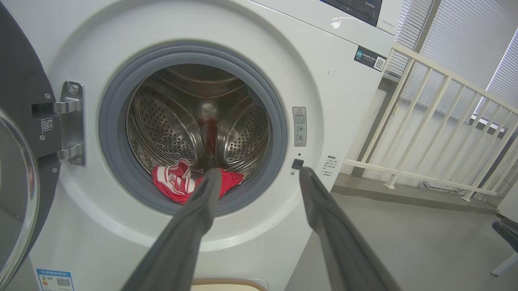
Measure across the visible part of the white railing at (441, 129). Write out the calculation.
True size: about 87.7 cm
Opposite edges: (416, 179), (466, 80)
Size in the image = sqrt((466 - 416)^2 + (179 - 80)^2) = 111 px
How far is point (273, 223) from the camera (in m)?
0.459
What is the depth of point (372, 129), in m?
1.677
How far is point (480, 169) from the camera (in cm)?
189.7
